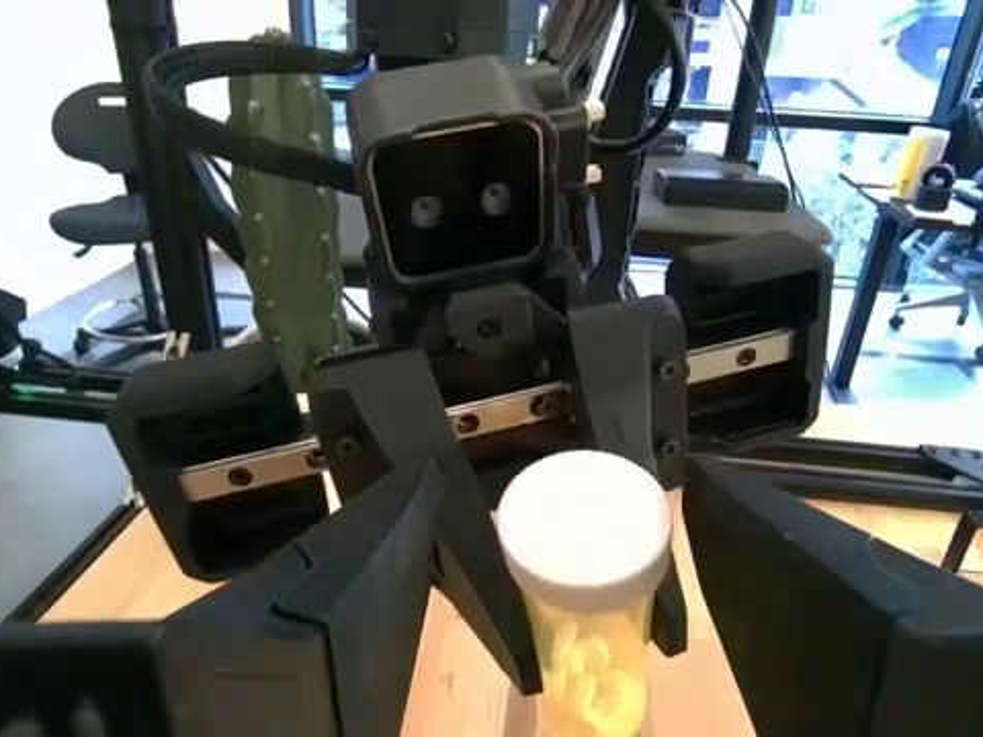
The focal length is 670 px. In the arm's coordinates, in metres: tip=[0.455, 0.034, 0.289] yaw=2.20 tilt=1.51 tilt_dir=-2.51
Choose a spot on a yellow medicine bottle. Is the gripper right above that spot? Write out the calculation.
Yellow medicine bottle: pixel (582, 508)
Spot straight below the gripper: (571, 481)
Offset right in the image ≈ 0.001 m
Offset up in the image ≈ -0.007 m
Image right, in the arm's axes = (cos(yaw), sin(yaw)) = (cos(2.20), sin(2.20)) = (-0.589, 0.808)
Image up, in the arm's axes = (-sin(yaw), cos(yaw)) = (-0.808, -0.589)
Move = offset right · image right + offset up · image up = 0.001 · (-0.589, 0.808) + (-0.007) · (-0.808, -0.589) = (0.005, 0.005) m
New position = tip + move = (0.455, 0.034) + (0.005, 0.005) = (0.460, 0.039) m
Distance to move = √(0.005² + 0.005²) = 0.007 m
Lined up (within 0.02 m)? 0.007 < 0.02, so yes
